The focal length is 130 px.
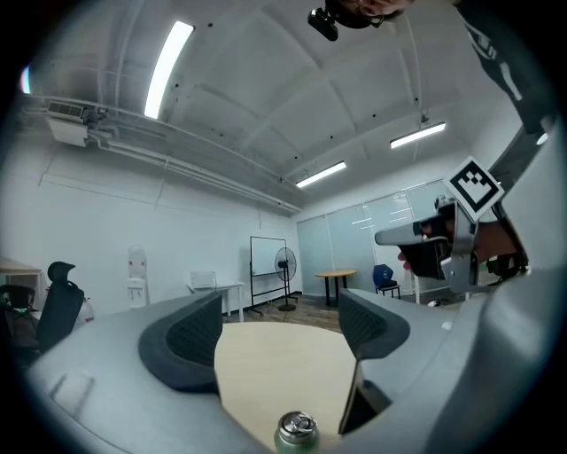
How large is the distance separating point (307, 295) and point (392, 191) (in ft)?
11.97

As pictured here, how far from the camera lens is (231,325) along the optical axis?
2.131ft

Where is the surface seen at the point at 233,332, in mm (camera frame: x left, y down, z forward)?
(263, 567, 572)

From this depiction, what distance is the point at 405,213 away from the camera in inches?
97.57

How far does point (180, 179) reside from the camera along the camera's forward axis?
2213mm

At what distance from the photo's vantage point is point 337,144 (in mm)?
2624

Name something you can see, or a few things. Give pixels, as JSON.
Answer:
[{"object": "lid", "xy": [297, 429]}]

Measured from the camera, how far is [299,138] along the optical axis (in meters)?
2.76

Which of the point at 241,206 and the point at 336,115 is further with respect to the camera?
the point at 241,206

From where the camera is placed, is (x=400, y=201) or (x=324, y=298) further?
(x=324, y=298)

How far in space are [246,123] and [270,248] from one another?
9.355 ft

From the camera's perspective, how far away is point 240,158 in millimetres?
2873

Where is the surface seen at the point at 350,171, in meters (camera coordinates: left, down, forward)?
(-1.953, -1.588, 3.503)

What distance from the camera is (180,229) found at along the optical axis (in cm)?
207.5

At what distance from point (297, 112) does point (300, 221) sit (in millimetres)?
3092

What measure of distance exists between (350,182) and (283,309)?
145.72 inches

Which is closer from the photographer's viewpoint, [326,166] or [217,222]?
[217,222]

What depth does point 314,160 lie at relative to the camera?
305.5 cm
